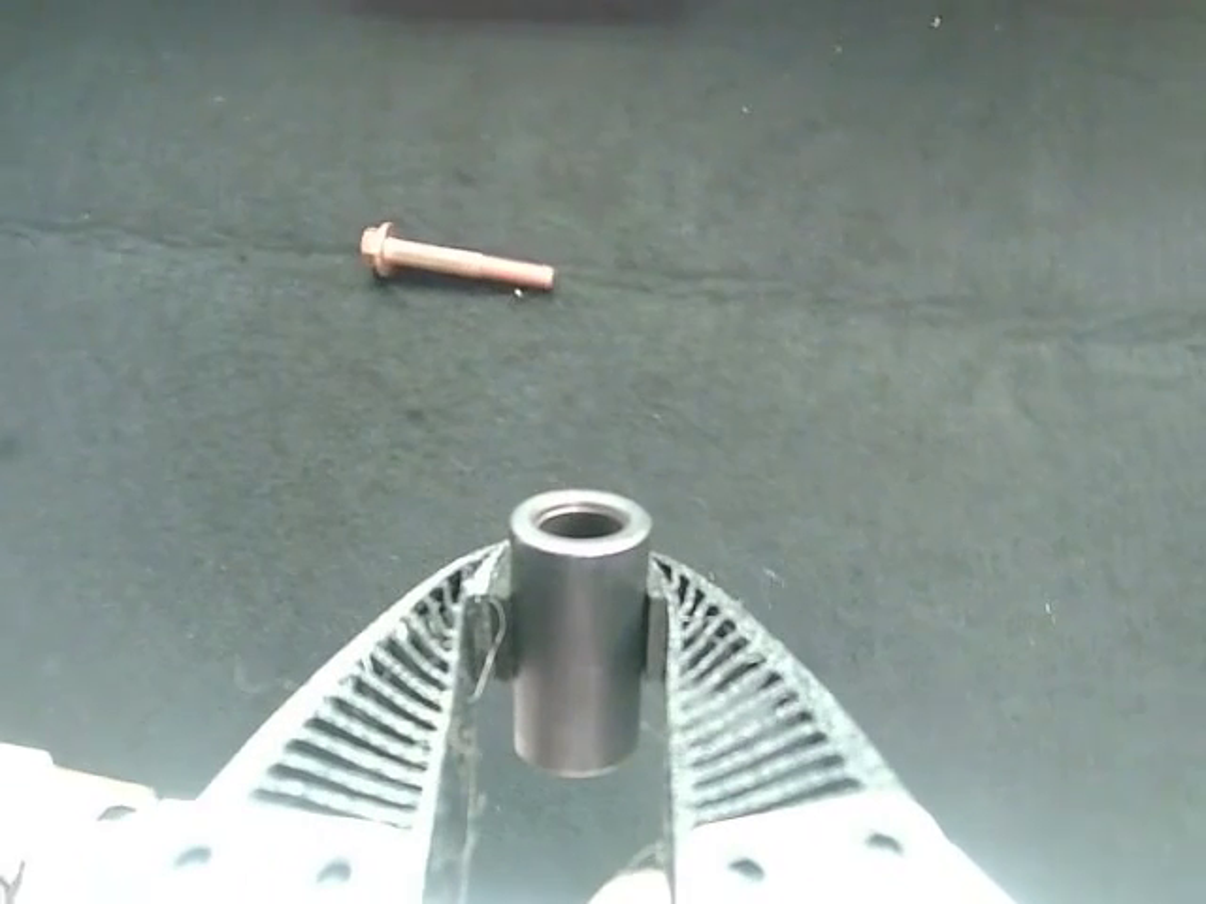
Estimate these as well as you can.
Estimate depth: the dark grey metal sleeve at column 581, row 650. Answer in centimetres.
approximately 12.2 centimetres
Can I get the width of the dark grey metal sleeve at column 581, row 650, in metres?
approximately 0.020 metres
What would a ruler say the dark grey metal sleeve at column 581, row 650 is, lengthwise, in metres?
approximately 0.043 metres
